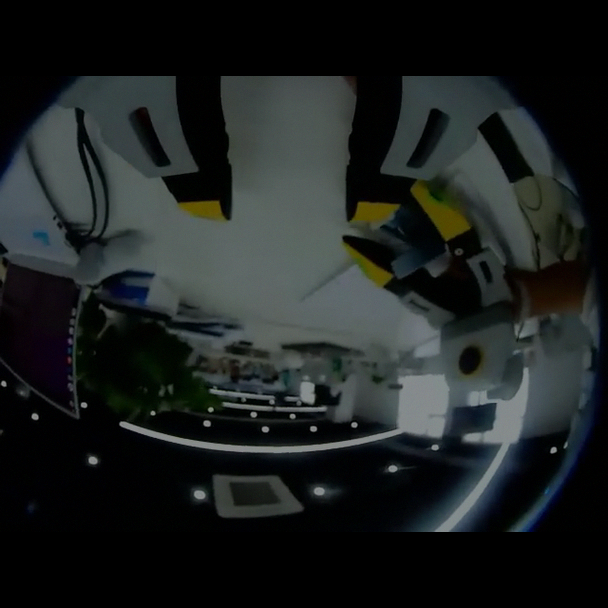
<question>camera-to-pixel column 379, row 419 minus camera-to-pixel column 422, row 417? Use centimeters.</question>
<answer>about 106.4 cm</answer>
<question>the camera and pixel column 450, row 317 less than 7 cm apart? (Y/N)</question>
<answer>N</answer>
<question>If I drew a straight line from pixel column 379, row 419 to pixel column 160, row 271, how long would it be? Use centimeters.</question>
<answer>about 595.9 cm</answer>
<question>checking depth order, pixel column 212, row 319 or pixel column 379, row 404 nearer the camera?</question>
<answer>pixel column 212, row 319</answer>
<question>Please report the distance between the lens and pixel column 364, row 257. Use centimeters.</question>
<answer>about 13.5 cm</answer>
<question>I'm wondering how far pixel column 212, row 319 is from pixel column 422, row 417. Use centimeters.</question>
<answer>about 516.6 cm</answer>
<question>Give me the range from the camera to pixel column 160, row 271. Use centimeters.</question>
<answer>about 24.9 cm</answer>
